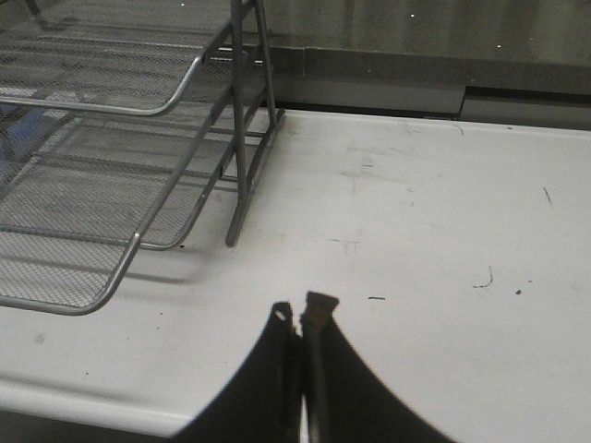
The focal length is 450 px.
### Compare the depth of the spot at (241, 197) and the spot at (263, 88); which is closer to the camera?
spot at (241, 197)

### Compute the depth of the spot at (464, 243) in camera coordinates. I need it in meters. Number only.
0.466

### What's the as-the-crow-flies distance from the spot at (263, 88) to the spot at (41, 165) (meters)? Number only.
0.286

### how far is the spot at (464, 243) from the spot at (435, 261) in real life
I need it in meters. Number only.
0.045

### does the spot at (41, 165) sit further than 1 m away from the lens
Nope

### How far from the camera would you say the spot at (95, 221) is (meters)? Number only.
0.478

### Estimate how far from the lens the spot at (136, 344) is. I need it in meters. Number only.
0.374

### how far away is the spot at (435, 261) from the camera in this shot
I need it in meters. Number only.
0.446

